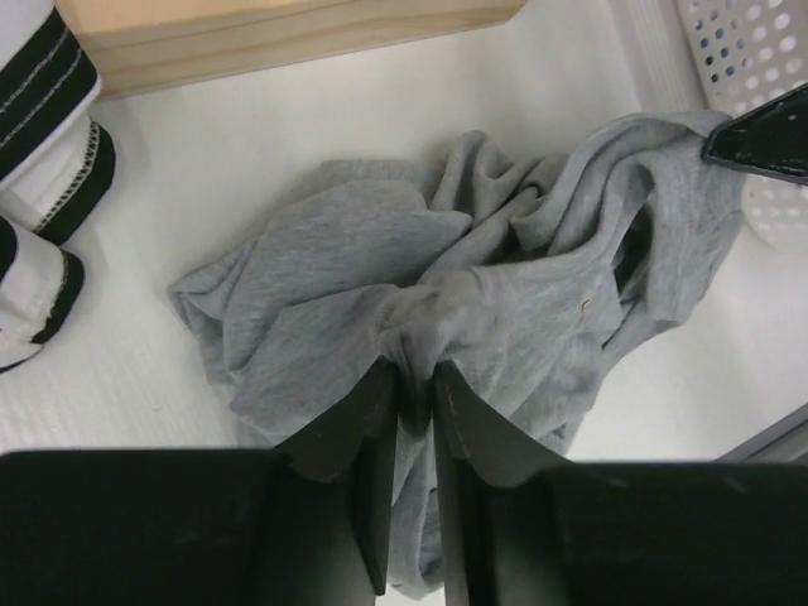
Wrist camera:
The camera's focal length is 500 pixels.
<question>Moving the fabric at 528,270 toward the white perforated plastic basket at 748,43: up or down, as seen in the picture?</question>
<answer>up</answer>
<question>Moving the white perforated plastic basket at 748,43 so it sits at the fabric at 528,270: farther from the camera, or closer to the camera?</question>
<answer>closer</answer>
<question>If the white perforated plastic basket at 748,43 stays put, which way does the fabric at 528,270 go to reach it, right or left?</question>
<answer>right</answer>
